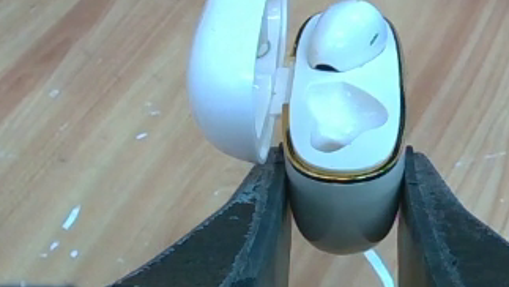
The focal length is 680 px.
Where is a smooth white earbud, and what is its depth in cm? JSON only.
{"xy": [350, 35], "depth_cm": 13.5}
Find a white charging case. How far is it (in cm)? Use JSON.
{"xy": [252, 82], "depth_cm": 11.2}
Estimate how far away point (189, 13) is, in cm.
29.0
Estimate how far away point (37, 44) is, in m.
0.275
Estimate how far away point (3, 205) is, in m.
0.235
